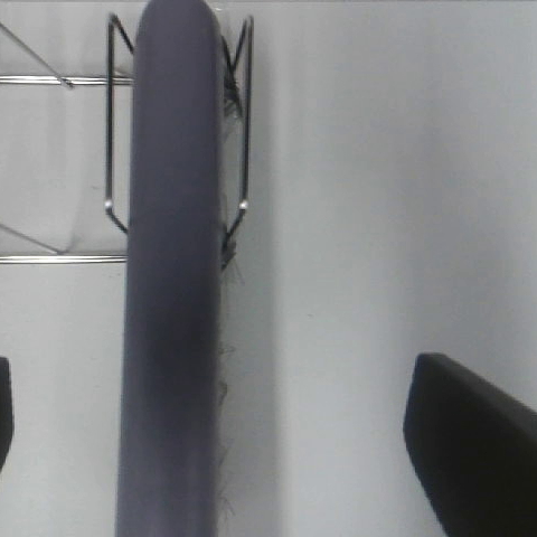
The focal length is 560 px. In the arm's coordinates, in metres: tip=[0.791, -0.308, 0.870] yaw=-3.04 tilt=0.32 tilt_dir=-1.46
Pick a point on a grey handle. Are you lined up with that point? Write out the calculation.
Grey handle: at (172, 281)
Where the gripper would land: (207, 358)
Error right in the picture ~ -0.010 m
Error up in the picture ~ 0.021 m
Picture right, in the arm's axes = (cos(yaw), sin(yaw)) = (cos(-3.04), sin(-3.04)) = (-0.995, -0.101)
Picture up, in the arm's axes = (-sin(yaw), cos(yaw)) = (0.101, -0.995)
Move = error right * picture right + error up * picture up = -0.010 * (-0.995, -0.101) + 0.021 * (0.101, -0.995) = (0.012, -0.020) m
Goal = tip + move = (0.791, -0.308) + (0.012, -0.020) = (0.803, -0.328) m
Length of the move = sqrt(0.012**2 + (-0.020)**2) = 0.023 m
Lined up (within 0.02 m)? 0.023 >= 0.02, so no
